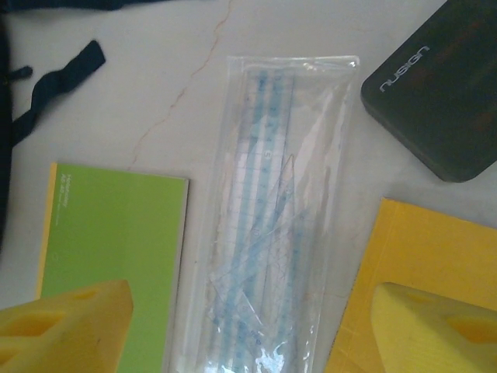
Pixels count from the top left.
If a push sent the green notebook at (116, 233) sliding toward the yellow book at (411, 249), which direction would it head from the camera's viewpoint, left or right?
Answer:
Right.
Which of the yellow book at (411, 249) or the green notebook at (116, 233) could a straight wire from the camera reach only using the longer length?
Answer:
The green notebook.
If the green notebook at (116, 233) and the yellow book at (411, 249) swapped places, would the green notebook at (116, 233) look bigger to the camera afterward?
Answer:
Yes.
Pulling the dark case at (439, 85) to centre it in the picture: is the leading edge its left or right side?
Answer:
Left.
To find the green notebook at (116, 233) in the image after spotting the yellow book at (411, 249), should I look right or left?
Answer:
Left.
